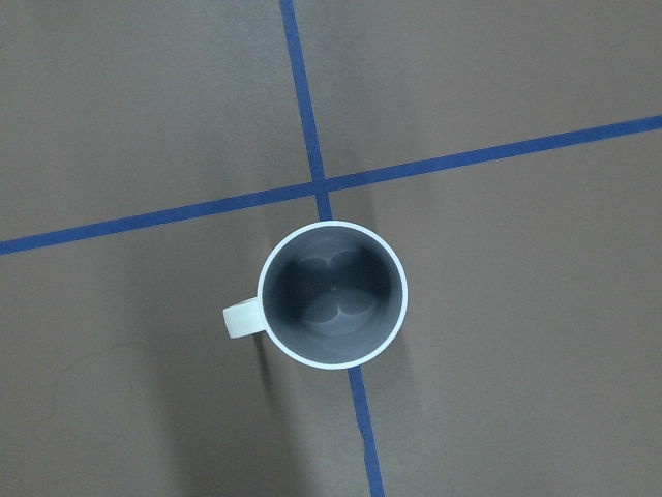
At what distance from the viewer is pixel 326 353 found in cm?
29.7

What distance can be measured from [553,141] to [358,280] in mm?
183

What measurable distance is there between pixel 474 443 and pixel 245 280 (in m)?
0.213

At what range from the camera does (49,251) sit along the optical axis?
367 millimetres

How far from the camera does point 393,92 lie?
367 mm

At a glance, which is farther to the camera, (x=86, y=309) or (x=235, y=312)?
(x=86, y=309)

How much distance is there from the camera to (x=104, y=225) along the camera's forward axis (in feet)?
1.203

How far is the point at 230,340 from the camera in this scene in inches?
14.35

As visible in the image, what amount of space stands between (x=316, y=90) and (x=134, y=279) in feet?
0.657

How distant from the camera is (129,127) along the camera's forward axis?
36.8cm

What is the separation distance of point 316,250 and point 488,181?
0.142 metres

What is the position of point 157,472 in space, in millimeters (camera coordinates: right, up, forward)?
(-132, -171, 363)

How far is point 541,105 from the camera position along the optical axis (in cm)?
36.6

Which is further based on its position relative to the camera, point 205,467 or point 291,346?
point 205,467

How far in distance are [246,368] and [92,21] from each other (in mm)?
293

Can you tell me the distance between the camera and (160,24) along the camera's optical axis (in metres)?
0.369

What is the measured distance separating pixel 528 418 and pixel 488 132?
220 millimetres

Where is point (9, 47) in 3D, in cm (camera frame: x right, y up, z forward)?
(-25.1, 15.6, 37.0)

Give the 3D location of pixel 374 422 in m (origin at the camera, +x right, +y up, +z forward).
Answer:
(0.032, -0.133, 0.362)

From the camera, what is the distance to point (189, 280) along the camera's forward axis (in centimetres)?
36.6

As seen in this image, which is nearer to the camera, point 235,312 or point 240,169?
point 235,312
